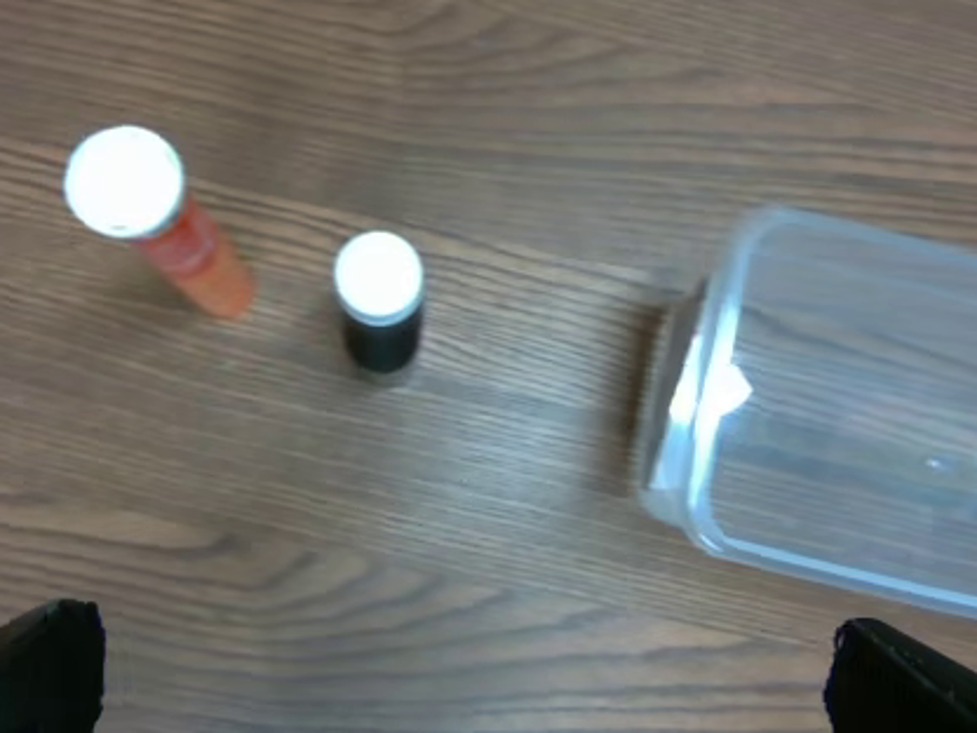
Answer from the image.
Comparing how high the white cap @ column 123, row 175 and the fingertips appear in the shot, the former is higher.
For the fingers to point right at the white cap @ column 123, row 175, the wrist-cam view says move up.
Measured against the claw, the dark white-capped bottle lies left.
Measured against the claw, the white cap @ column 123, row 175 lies left.
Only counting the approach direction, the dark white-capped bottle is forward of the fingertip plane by 17.6 cm.
